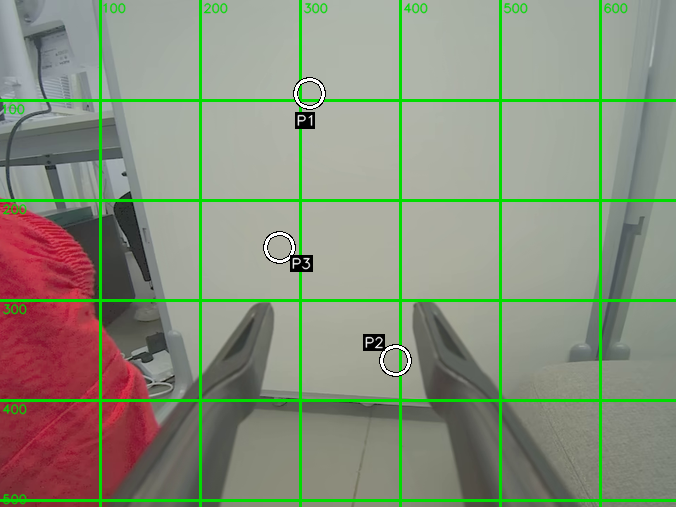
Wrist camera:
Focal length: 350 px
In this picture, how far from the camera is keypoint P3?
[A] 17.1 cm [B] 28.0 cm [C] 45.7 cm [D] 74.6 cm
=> [D] 74.6 cm
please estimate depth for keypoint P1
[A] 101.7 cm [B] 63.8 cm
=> [B] 63.8 cm
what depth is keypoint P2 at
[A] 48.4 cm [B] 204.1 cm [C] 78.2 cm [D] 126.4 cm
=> [C] 78.2 cm
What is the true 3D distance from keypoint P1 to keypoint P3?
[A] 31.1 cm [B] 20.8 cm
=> [A] 31.1 cm
